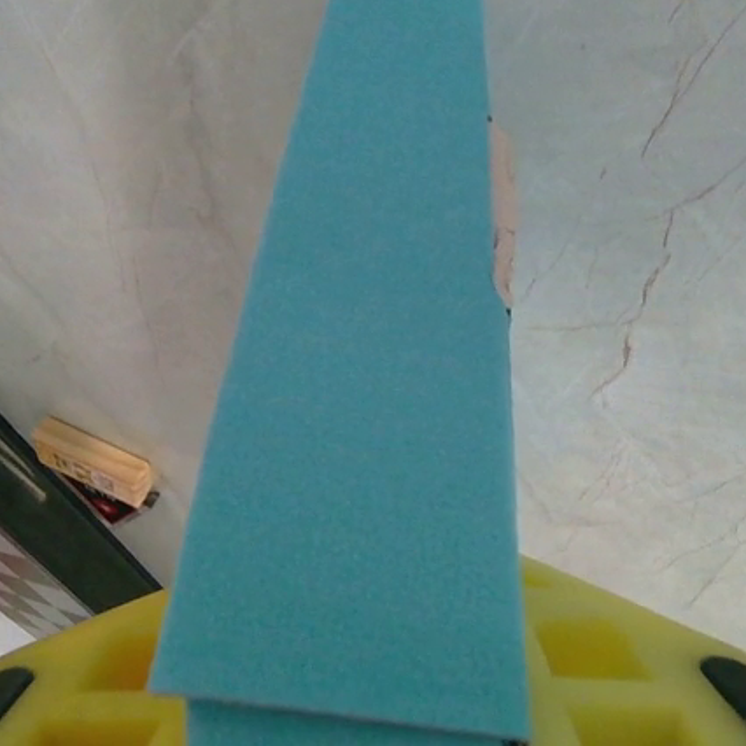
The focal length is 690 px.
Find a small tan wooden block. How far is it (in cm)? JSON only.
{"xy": [67, 449], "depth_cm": 34.7}
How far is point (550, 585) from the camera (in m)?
0.077
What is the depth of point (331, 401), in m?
0.068
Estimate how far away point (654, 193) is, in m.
0.150
